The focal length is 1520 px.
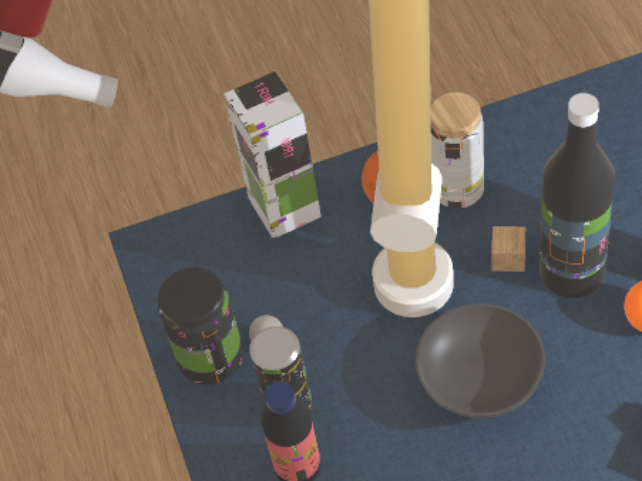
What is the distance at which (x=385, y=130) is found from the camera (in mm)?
1508

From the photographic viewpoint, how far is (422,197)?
1598 millimetres

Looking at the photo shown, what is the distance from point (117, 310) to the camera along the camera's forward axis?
103.65 inches

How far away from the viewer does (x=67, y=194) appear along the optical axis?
2.788 metres

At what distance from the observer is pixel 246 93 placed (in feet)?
5.599

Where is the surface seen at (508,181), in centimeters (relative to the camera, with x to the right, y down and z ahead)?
(22.8, -7.2, 184.9)

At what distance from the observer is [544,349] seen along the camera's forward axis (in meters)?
1.711

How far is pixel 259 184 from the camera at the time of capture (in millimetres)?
1750

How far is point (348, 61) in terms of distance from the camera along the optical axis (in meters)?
2.902

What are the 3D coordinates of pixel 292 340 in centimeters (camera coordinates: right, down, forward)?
(-3.0, 10.5, 159.4)

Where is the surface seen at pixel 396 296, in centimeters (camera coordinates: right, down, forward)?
(8.6, 6.4, 172.9)

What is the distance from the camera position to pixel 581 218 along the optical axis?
1616 millimetres
